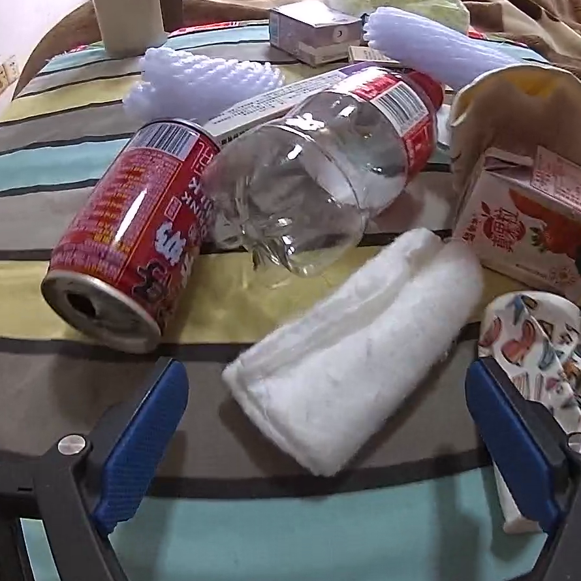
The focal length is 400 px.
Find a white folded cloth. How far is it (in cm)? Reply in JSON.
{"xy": [359, 349], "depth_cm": 12.2}
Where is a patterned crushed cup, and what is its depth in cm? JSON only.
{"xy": [548, 354], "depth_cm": 11.4}
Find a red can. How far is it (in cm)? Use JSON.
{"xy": [124, 238], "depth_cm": 11.5}
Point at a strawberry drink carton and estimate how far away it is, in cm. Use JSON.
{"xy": [529, 219], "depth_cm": 14.4}
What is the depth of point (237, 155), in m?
0.134
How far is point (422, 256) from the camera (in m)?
0.146
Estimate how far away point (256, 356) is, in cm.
12.1
